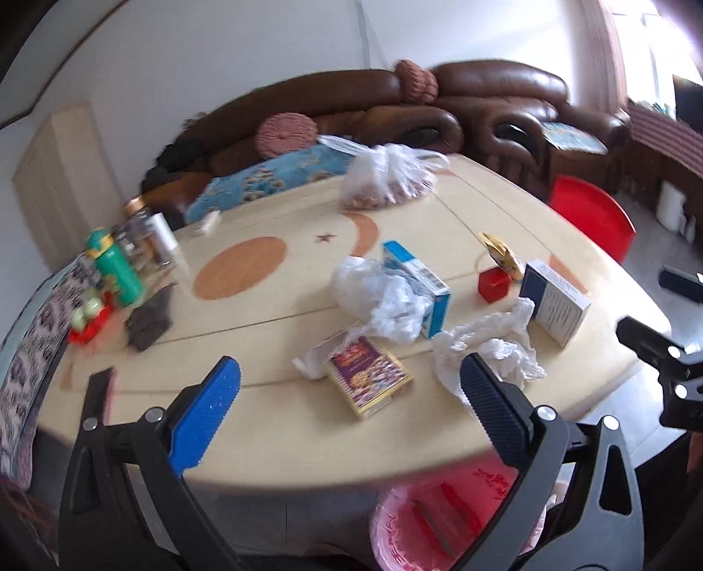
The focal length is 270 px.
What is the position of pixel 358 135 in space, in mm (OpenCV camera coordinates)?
(34, -724, 1197)

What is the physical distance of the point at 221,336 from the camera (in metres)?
0.351

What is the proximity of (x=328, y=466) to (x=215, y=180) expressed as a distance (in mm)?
1735

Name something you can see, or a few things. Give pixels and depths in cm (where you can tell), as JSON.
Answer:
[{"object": "phone", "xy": [99, 391]}, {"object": "purple pack", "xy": [369, 378], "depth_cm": 23.6}]

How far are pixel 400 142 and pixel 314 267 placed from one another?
91.9 centimetres

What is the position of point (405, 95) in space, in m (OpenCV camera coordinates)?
(0.354, -1.228, 1.446)

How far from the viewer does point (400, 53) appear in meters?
1.417

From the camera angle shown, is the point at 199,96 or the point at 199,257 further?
the point at 199,96

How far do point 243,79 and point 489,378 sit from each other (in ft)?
7.171

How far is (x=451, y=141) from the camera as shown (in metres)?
1.057

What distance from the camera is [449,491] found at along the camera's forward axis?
445 mm

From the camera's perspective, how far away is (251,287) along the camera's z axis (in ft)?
1.408

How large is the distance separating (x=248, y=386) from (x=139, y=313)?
1.015 feet

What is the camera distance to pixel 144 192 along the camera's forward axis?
3.824 ft

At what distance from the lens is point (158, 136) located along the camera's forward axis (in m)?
1.572

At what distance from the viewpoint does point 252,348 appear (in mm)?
322

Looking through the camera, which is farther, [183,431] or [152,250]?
[152,250]

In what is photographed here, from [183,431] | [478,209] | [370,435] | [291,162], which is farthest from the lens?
[291,162]
